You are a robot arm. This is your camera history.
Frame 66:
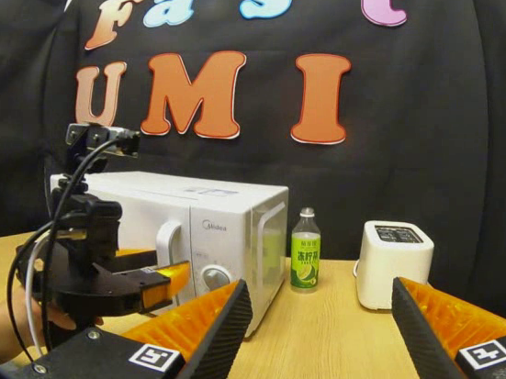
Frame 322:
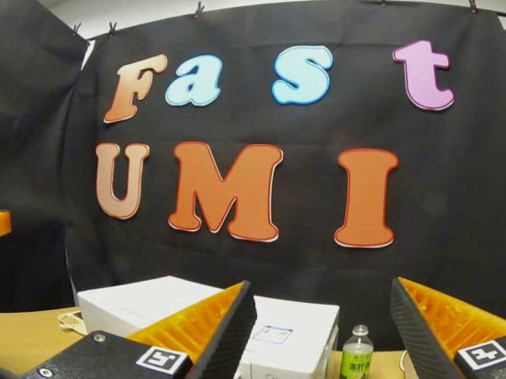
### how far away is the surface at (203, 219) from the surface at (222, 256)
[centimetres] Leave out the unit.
13.8

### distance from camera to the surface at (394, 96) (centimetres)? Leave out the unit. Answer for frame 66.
74.1

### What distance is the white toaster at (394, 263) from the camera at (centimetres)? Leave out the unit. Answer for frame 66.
46.3

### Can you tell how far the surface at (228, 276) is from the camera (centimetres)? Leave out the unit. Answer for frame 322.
85.2

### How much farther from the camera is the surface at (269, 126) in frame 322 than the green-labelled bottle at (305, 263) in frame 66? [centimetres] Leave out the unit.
22.8

